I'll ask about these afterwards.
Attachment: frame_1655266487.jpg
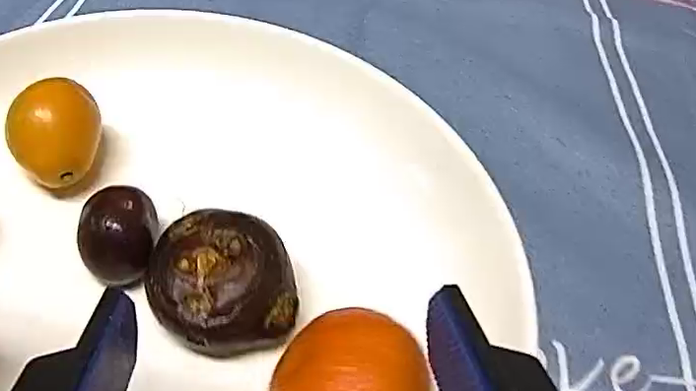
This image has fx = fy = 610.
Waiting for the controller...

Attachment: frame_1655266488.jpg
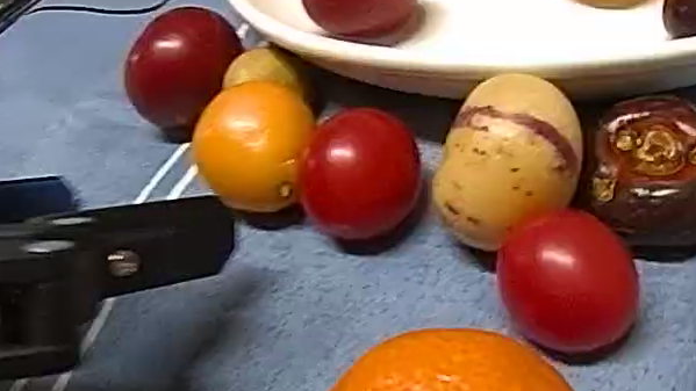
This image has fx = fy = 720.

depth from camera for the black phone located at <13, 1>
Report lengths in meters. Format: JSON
{"estimate_m": 0.341}
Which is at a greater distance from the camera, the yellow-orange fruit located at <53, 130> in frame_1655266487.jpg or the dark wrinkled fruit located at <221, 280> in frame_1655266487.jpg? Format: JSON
{"estimate": "yellow-orange fruit"}
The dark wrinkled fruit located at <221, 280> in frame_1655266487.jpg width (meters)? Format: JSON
{"estimate_m": 0.043}
